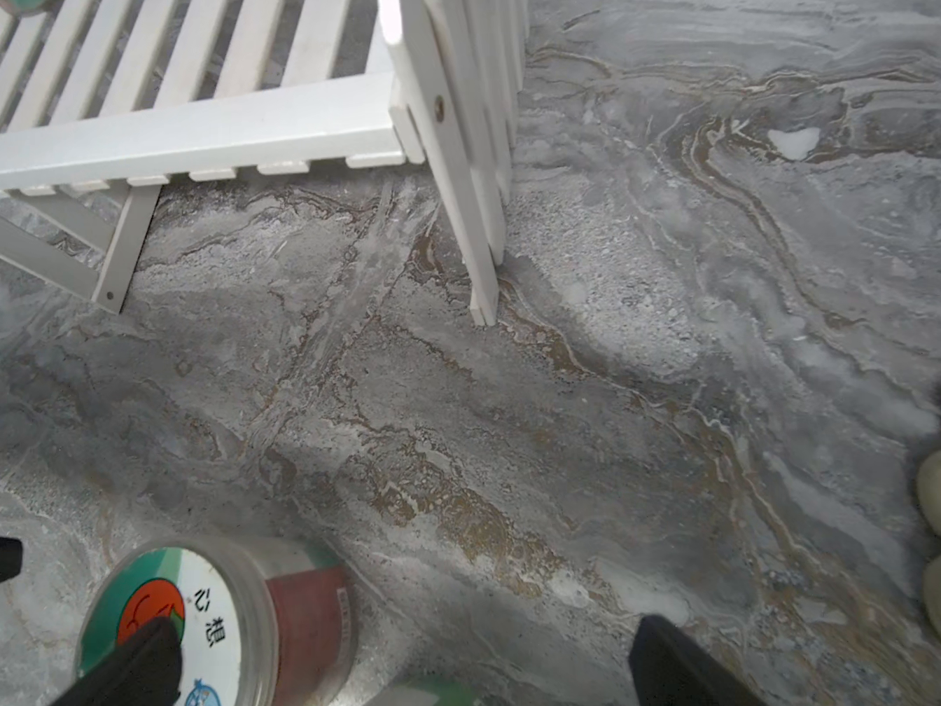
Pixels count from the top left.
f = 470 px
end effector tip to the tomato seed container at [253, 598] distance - 105 millimetres
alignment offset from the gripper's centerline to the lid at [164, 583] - left by 97 millimetres and down by 61 millimetres
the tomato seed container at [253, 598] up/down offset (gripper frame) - down by 60 millimetres
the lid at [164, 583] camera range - 183 millimetres
